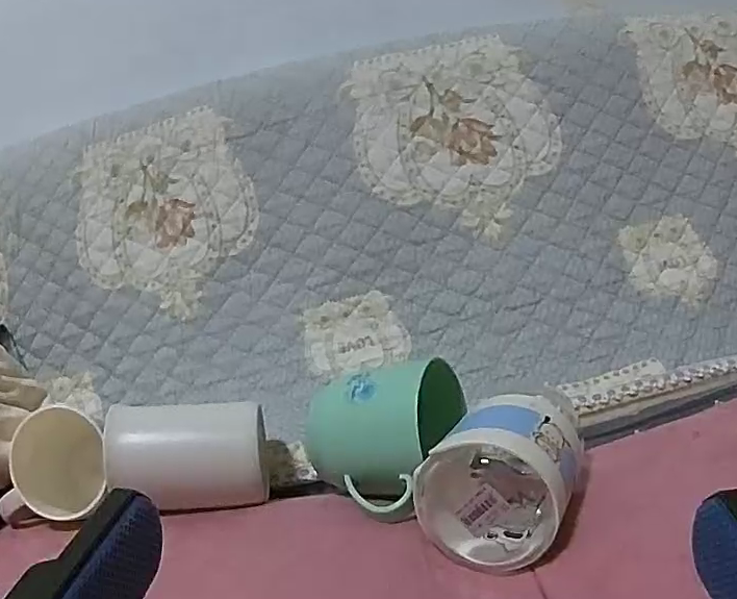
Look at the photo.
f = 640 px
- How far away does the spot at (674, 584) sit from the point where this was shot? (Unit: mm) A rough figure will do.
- 245 mm
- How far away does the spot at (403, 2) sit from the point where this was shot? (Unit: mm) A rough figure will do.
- 658 mm
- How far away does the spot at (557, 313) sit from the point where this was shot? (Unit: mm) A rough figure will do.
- 527 mm
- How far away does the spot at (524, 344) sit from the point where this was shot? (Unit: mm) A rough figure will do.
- 522 mm
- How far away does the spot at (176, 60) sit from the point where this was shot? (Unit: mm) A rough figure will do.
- 673 mm
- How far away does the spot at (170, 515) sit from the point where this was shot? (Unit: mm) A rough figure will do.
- 419 mm
